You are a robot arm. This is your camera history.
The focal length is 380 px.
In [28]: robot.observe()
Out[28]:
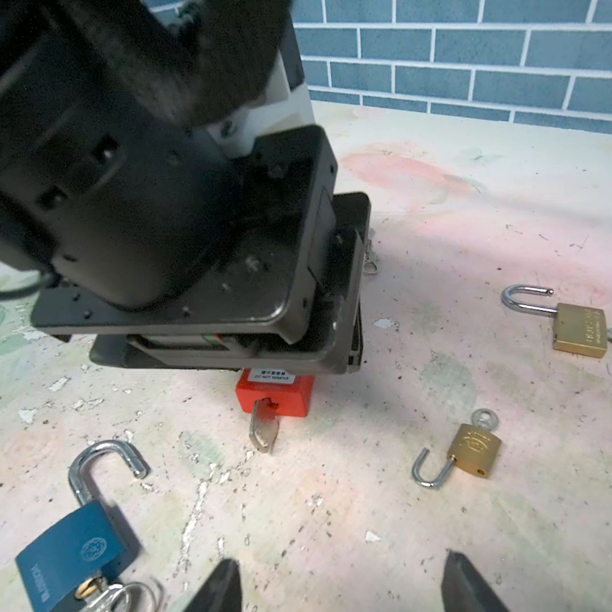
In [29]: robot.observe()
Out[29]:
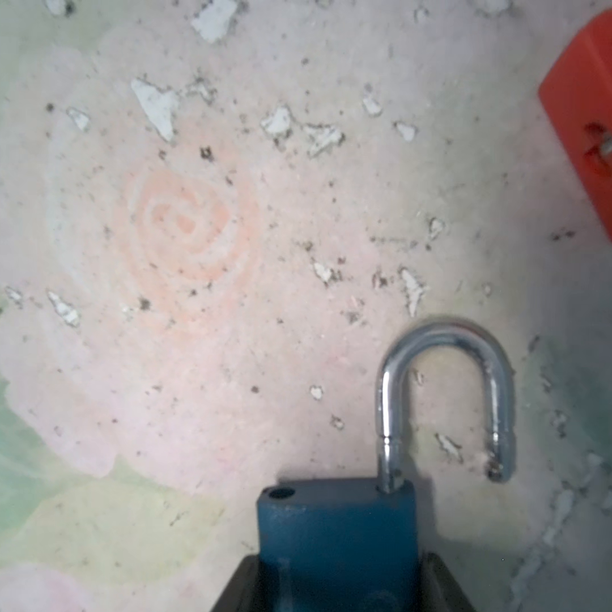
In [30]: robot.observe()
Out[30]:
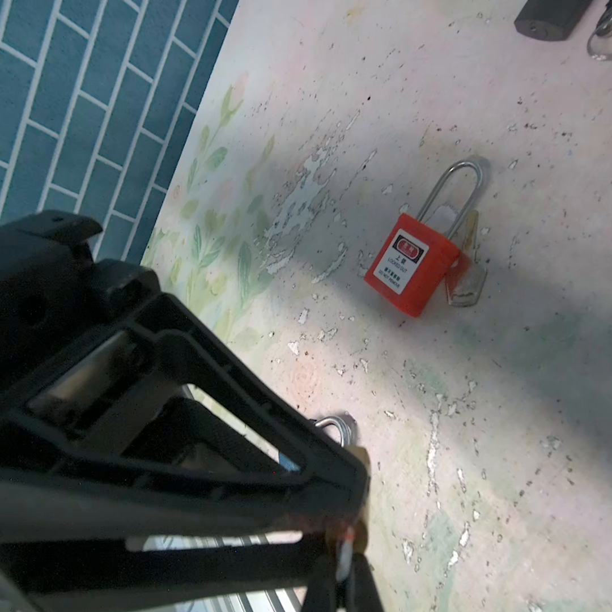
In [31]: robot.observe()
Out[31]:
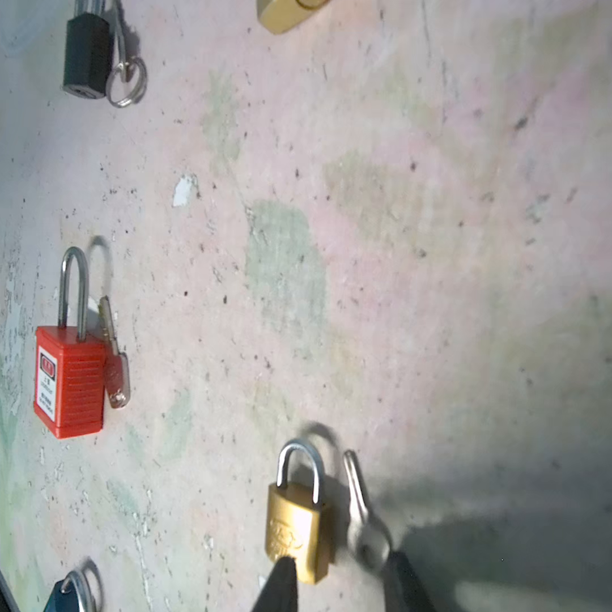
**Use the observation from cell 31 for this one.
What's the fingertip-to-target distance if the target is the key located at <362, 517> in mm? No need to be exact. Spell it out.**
Fifteen millimetres

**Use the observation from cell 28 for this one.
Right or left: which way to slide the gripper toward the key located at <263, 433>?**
Left

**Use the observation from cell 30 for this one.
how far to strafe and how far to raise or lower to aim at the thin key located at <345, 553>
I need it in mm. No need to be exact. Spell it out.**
Three millimetres to the right, eight millimetres up

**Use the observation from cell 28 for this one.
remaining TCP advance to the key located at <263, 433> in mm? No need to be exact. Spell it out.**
One hundred ten millimetres

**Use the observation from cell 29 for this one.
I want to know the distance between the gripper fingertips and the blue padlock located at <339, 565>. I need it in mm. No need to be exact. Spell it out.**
Ten millimetres

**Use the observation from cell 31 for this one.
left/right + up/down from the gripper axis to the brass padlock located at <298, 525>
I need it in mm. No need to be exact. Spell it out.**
Nine millimetres to the left, one millimetre up

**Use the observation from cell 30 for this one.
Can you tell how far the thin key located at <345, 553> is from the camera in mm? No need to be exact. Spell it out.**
Ninety millimetres

